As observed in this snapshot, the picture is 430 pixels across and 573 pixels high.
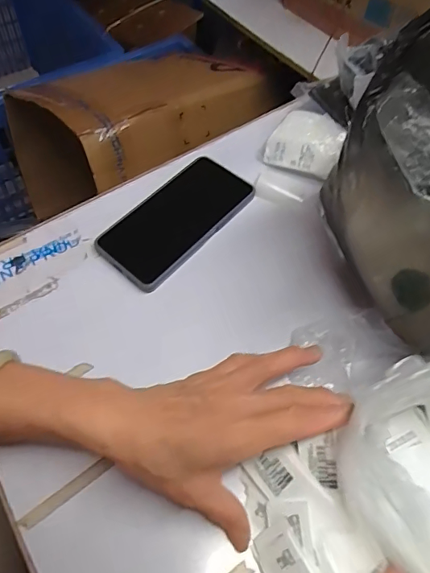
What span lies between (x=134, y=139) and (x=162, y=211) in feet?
1.04

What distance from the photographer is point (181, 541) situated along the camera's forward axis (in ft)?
1.10

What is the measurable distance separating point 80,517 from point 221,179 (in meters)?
0.32

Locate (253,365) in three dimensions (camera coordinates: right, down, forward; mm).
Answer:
(26, 55, 342)

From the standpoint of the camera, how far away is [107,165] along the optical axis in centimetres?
67.9

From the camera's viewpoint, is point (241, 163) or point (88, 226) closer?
point (88, 226)

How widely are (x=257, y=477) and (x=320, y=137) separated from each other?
13.06 inches

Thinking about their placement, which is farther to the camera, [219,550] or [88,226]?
[88,226]

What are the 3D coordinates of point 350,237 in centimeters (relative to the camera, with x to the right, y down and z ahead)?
(10.6, -4.1, 36.9)

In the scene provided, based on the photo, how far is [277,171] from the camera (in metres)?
0.50

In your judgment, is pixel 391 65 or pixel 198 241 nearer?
pixel 391 65

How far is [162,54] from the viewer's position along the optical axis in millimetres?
1022

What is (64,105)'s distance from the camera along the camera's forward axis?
2.377 feet

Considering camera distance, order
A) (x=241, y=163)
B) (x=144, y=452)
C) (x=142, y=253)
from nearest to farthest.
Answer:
(x=144, y=452) < (x=142, y=253) < (x=241, y=163)

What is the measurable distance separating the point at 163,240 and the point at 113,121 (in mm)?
346

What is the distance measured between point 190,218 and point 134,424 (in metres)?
0.21

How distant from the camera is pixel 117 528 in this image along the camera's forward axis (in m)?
0.34

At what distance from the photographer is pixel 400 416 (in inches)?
13.51

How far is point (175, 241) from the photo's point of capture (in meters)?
0.43

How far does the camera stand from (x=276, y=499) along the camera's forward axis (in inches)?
13.15

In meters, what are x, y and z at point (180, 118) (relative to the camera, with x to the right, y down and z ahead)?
(-0.058, -0.287, 0.742)

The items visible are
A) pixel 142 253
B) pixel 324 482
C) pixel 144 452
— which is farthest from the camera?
pixel 142 253

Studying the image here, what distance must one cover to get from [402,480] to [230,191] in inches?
11.22
